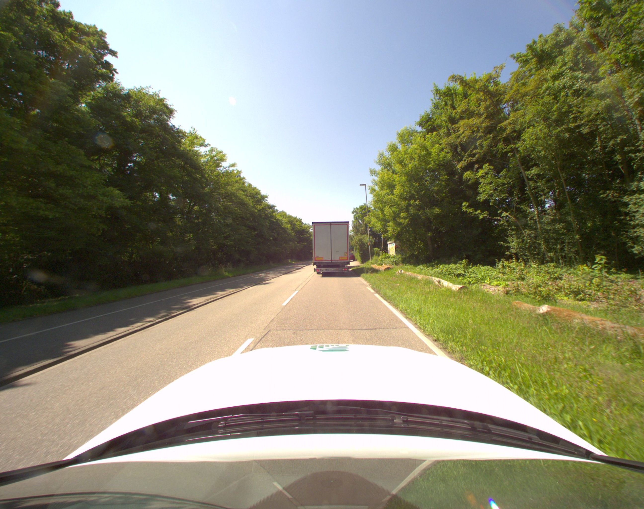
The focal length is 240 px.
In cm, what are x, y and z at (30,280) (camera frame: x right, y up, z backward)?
(-1437, -130, -1168)

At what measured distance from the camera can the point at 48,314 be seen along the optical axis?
25.8 ft

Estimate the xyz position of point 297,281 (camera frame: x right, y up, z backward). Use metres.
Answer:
(-1.79, -1.70, -14.59)

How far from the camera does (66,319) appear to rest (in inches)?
285

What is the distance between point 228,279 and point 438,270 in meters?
15.4

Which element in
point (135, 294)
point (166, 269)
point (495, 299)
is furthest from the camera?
point (166, 269)

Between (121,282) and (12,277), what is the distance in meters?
6.23

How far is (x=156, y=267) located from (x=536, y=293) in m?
23.8

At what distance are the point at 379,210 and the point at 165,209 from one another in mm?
17848

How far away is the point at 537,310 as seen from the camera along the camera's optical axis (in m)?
4.51

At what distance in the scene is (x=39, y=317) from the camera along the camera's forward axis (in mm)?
7576

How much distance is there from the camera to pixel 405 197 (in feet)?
57.0

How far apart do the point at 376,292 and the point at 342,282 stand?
3822 millimetres

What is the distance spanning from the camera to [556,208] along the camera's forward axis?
13.2m

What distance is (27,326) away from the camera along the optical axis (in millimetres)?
6564

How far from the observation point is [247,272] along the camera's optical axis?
26.0 meters

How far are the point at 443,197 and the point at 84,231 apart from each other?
2133 centimetres

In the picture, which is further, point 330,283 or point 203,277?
point 203,277

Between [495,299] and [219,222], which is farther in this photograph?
[219,222]

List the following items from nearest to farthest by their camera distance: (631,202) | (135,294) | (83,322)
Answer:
(83,322), (631,202), (135,294)

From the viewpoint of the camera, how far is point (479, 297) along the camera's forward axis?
671cm

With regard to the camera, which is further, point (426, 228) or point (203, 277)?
point (203, 277)

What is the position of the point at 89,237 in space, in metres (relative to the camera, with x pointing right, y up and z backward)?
(-11.09, 0.72, -11.27)
